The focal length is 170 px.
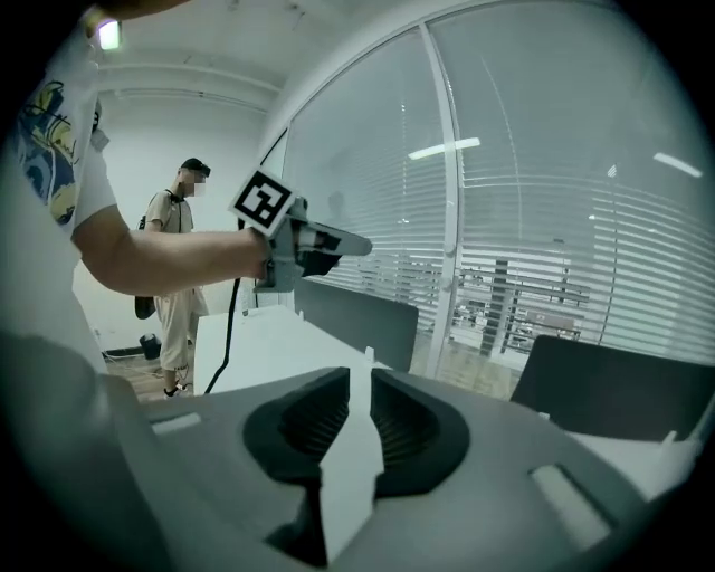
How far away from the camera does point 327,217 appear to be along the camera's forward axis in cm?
78.3

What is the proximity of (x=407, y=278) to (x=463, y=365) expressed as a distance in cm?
30.6

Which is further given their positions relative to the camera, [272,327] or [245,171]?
[245,171]

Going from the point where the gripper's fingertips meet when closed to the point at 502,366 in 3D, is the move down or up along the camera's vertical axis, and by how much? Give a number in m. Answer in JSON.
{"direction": "down", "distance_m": 0.160}

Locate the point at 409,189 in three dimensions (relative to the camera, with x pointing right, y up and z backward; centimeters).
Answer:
(16.6, 30.3, -49.0)

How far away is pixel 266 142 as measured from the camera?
1611 millimetres

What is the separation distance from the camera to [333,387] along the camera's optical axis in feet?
0.28

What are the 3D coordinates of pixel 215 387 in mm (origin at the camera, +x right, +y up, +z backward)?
(-438, -318, -375)

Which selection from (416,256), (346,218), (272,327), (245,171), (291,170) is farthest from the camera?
(245,171)

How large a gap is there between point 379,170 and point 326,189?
329 mm

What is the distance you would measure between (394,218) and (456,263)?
24.9cm

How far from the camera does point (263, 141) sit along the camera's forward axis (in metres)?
1.72

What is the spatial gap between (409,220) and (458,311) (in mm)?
307

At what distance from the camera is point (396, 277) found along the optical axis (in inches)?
21.60

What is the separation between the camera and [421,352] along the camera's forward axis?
0.48 meters

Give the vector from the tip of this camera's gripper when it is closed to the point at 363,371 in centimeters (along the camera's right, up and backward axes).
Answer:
(2.7, -24.9, -43.3)

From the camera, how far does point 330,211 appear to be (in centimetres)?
76.9

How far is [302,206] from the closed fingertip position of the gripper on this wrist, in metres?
0.18

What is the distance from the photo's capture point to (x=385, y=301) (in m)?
0.54

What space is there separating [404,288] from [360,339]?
270 mm

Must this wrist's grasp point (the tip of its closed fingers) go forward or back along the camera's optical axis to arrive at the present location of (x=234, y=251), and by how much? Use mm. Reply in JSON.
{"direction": "forward", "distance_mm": 79}

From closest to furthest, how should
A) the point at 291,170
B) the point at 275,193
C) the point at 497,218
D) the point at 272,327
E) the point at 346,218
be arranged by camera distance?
the point at 275,193
the point at 497,218
the point at 346,218
the point at 272,327
the point at 291,170

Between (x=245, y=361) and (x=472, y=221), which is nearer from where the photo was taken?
(x=472, y=221)

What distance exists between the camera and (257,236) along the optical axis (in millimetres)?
188

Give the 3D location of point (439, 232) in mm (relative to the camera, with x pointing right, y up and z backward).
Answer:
(230, 143, -439)

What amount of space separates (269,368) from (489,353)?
0.68 meters
